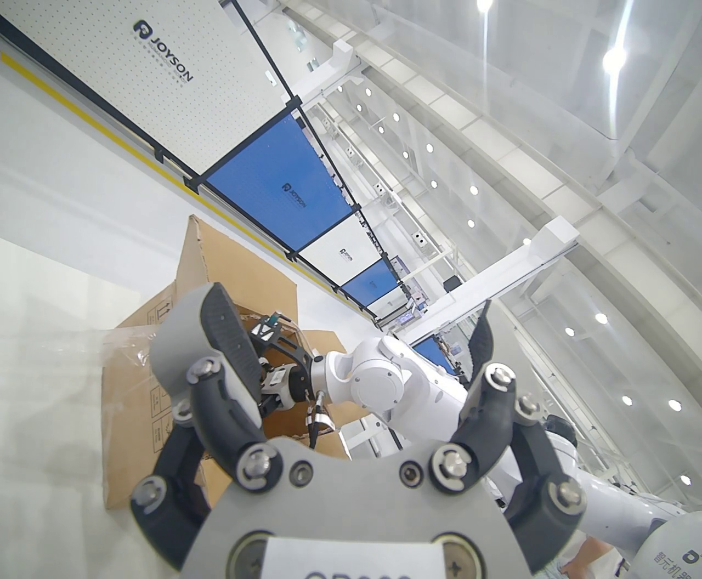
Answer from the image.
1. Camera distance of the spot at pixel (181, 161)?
81 in
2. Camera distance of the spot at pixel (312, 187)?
112 in
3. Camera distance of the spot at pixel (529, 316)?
339 in
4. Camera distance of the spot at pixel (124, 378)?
13 in
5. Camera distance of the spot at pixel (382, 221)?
350 in
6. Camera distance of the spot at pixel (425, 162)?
383 in
